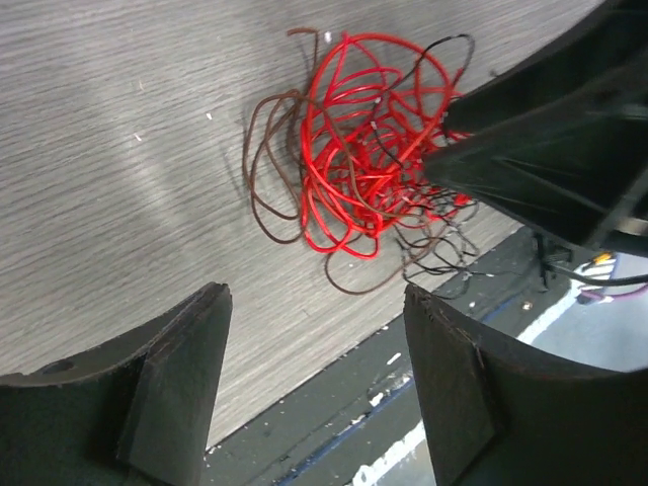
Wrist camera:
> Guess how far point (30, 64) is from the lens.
Roughly 15.3cm from the viewpoint.
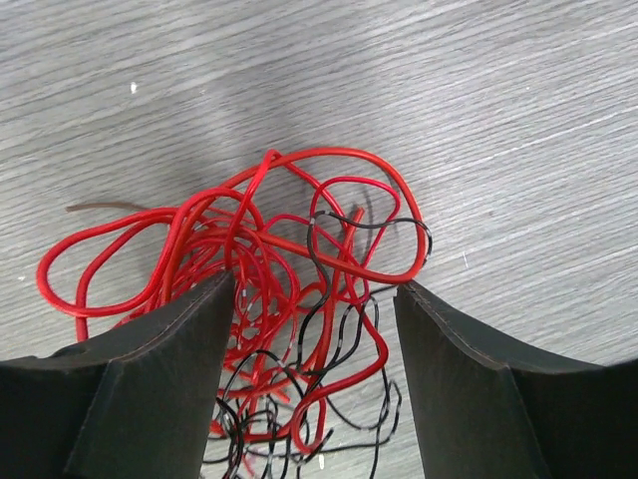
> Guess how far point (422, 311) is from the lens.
Roughly 11.1cm from the viewpoint.
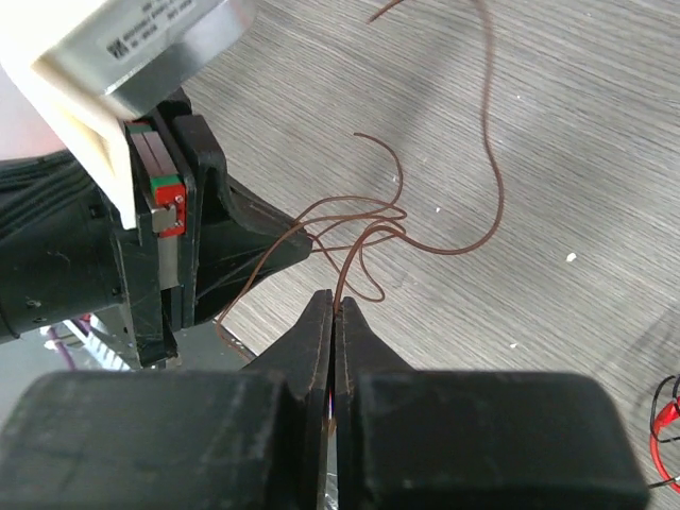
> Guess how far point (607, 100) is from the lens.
Roughly 21.8cm from the viewpoint.
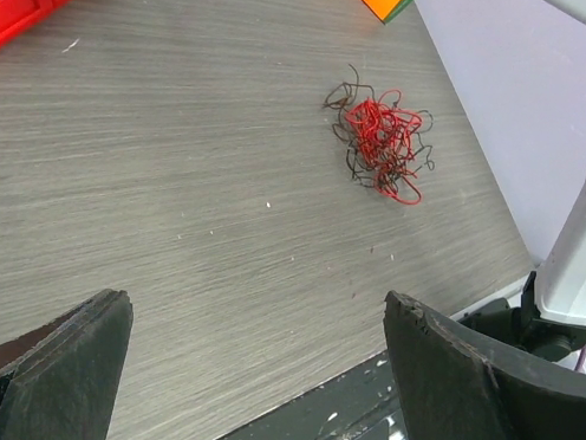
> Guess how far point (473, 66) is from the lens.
Roughly 88.1cm from the viewpoint.
